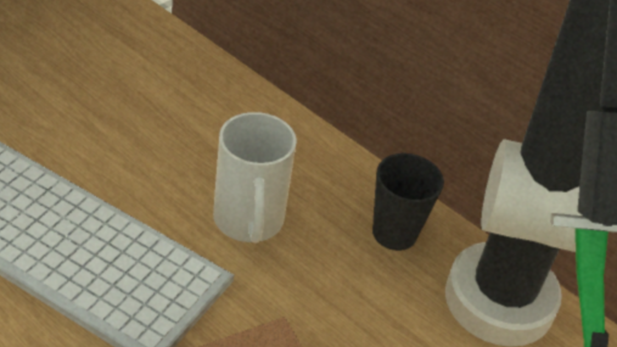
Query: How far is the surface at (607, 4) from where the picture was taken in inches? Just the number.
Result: 29.4
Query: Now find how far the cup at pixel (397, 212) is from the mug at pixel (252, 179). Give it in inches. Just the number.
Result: 6.0
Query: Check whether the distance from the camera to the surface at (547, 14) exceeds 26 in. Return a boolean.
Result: true
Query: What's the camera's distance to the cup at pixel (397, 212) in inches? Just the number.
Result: 38.6
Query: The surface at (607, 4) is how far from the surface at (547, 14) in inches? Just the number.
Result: 14.7
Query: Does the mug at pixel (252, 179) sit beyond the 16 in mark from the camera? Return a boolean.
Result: true
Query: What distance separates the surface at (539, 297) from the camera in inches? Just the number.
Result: 37.9
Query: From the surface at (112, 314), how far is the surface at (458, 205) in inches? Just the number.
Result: 24.2
